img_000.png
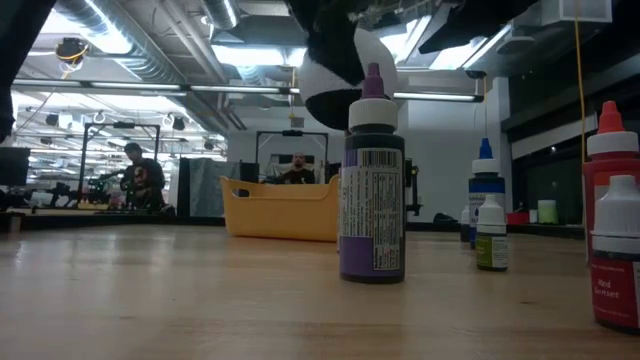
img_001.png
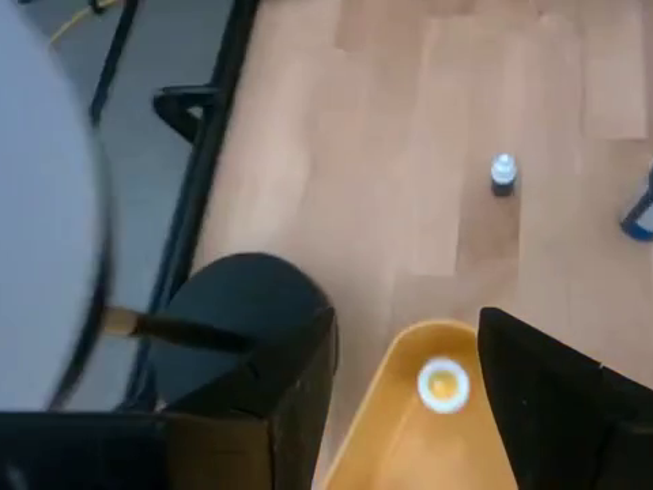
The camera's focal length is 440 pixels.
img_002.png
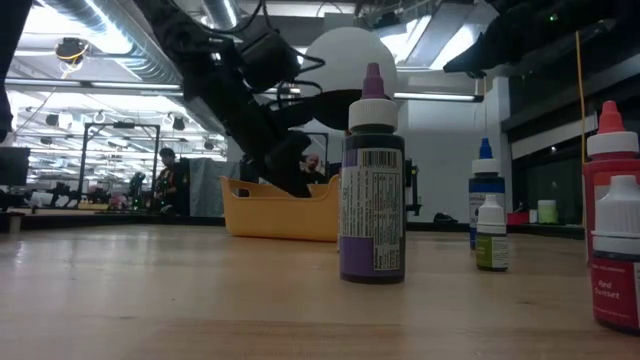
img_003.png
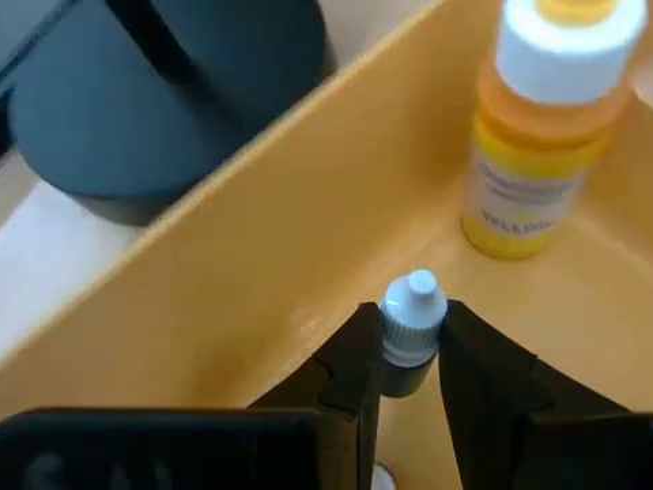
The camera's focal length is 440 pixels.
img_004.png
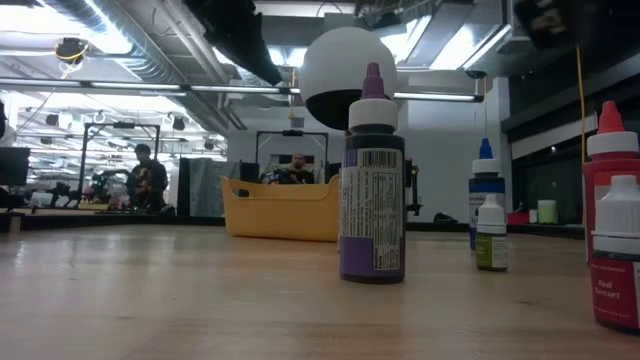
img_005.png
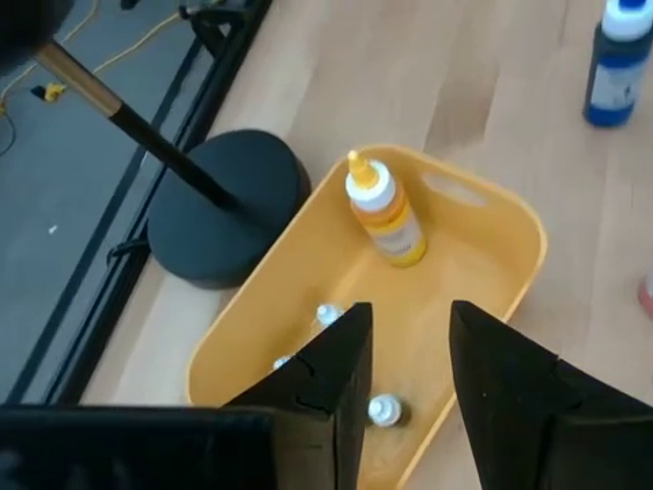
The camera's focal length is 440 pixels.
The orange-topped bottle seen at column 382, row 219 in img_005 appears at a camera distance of 0.266 metres.
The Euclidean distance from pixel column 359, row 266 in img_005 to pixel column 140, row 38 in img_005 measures 2.391 metres.
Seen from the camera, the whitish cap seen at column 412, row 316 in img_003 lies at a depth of 0.094 metres.
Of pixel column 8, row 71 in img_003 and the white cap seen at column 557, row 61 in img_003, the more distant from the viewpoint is pixel column 8, row 71 in img_003.
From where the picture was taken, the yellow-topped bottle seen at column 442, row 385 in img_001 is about 0.223 metres away.
